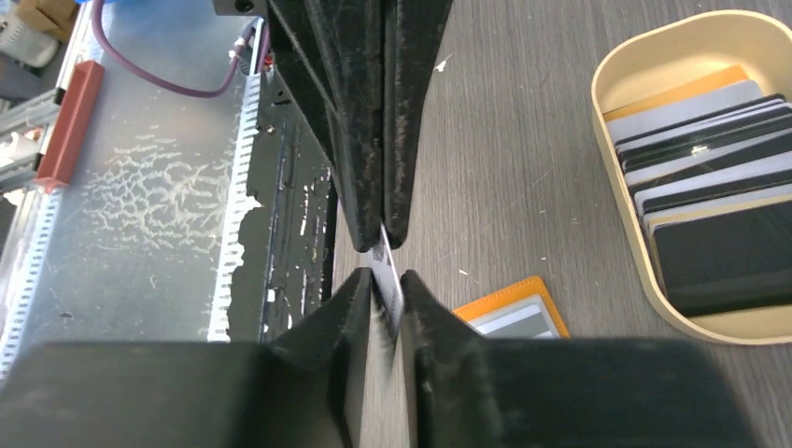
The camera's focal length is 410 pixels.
What lateral correction lines the TCP up with the card @ (743,91)? (Unit: millimetres) Reply in plain English.
Probably 217 mm to the right.
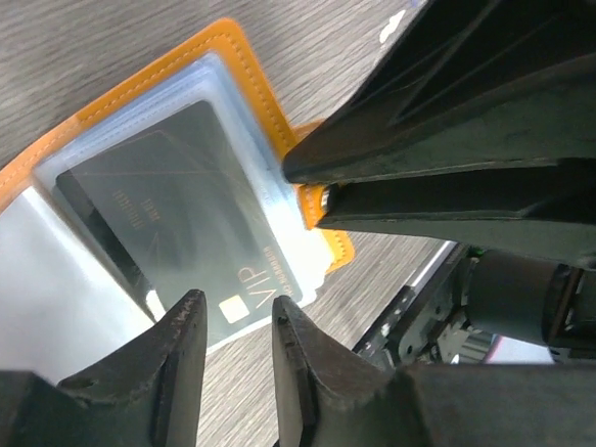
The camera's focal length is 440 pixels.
What lateral correction lines the TCP up with the thin credit card @ (164,184)? (Unit: millimetres) Reply in plain English.
Probably 23 mm to the left.
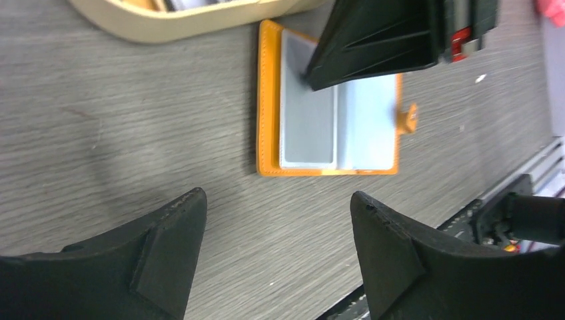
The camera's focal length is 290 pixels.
What lateral correction lines the TCP up with the oval tan tray @ (140,25)? (Unit: millimetres) Reply in plain English.
Probably 62 mm to the left.
